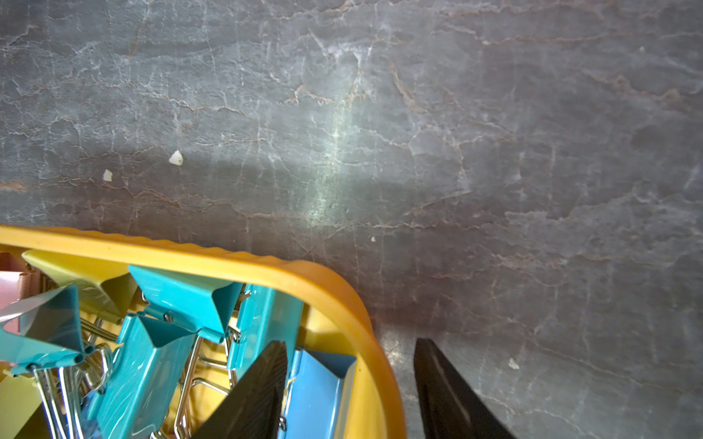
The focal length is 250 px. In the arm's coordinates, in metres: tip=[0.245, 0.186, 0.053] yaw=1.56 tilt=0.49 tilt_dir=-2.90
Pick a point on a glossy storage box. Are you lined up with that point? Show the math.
Glossy storage box: pixel (338, 300)
Where the gripper would land: (359, 312)
Gap right in the image ≈ 0.000 m
Gap up in the image ≈ 0.027 m
Image right, in the arm's axes = (cos(yaw), sin(yaw)) = (cos(1.56), sin(1.56)) = (0.011, 1.000)
Image up, in the arm's axes = (-sin(yaw), cos(yaw)) = (-1.000, 0.011)
Move = gap right · image right + gap up · image up = 0.000 · (0.011, 1.000) + 0.027 · (-1.000, 0.011) = (-0.027, 0.000) m
Goal = tip + move = (0.245, 0.186) + (-0.027, 0.000) = (0.218, 0.186) m
Distance to move = √((-0.027)² + 0.000²) = 0.027 m
Lined up (within 0.02 m)? 0.027 ≥ 0.02, so no
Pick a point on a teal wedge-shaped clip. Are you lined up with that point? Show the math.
Teal wedge-shaped clip: pixel (130, 410)
Where the gripper would land: (359, 312)
Gap right in the image ≈ -0.103 m
Gap up in the image ≈ -0.034 m
Image right, in the arm's axes = (cos(yaw), sin(yaw)) = (cos(1.56), sin(1.56)) = (0.011, 1.000)
Image up, in the arm's axes = (-sin(yaw), cos(yaw)) = (-1.000, 0.011)
Move = gap right · image right + gap up · image up = -0.103 · (0.011, 1.000) + (-0.034) · (-1.000, 0.011) = (0.033, -0.103) m
Goal = tip + move = (0.245, 0.186) + (0.033, -0.103) = (0.278, 0.083) m
Distance to move = √(0.033² + (-0.103)²) = 0.108 m
Lined up (within 0.02 m)? 0.108 ≥ 0.02, so no
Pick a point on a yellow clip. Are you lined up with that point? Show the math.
Yellow clip: pixel (103, 279)
Where the gripper would land: (359, 312)
Gap right in the image ≈ -0.130 m
Gap up in the image ≈ 0.020 m
Image right, in the arm's axes = (cos(yaw), sin(yaw)) = (cos(1.56), sin(1.56)) = (0.011, 1.000)
Image up, in the arm's axes = (-sin(yaw), cos(yaw)) = (-1.000, 0.011)
Move = gap right · image right + gap up · image up = -0.130 · (0.011, 1.000) + 0.020 · (-1.000, 0.011) = (-0.021, -0.130) m
Goal = tip + move = (0.245, 0.186) + (-0.021, -0.130) = (0.224, 0.056) m
Distance to move = √((-0.021)² + (-0.130)²) = 0.132 m
Lined up (within 0.02 m)? 0.132 ≥ 0.02, so no
